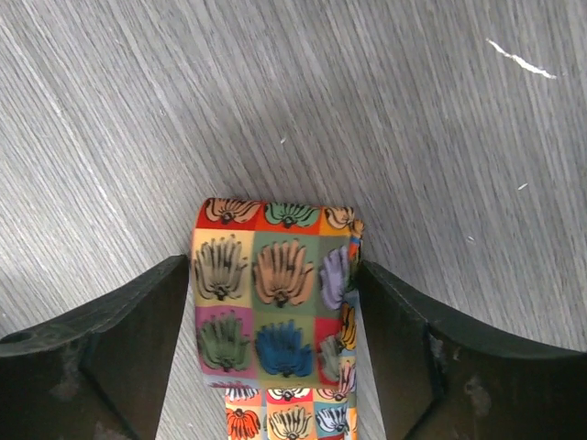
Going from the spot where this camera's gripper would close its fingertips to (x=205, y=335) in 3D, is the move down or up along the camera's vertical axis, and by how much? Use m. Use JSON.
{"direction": "down", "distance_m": 0.019}

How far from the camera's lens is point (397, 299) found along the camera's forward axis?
0.332 ft

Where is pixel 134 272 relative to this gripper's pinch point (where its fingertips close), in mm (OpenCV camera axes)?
(-55, 4, 6)

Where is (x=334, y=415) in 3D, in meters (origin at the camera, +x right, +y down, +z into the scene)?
(0.016, 0.077, 0.155)

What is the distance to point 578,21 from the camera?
12.5cm

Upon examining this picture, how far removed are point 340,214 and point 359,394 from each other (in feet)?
0.303

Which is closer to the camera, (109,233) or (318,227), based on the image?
(318,227)

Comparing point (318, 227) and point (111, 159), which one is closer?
point (318, 227)

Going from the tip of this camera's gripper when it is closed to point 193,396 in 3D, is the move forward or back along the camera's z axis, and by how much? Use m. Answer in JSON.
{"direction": "forward", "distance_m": 0.025}

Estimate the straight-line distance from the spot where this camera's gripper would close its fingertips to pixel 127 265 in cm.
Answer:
5.7

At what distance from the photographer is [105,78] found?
131mm

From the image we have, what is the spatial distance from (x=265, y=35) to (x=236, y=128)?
3.1 centimetres

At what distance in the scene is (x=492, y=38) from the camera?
0.415 ft

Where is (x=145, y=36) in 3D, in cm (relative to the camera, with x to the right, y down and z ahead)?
(-4.9, -6.0, 12.7)

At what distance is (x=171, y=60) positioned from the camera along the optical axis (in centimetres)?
12.9

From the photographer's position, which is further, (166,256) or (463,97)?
(166,256)

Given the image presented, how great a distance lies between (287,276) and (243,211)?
25 millimetres

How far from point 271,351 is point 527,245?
0.102 metres

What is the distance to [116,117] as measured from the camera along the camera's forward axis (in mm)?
136

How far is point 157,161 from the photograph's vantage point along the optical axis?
14.0cm

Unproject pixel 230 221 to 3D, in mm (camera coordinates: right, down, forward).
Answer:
(-20, 0, 122)

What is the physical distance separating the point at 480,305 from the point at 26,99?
18.4 cm

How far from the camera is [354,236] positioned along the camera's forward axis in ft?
0.402

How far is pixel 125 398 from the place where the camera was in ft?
0.285

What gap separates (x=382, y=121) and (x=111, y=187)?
0.100m
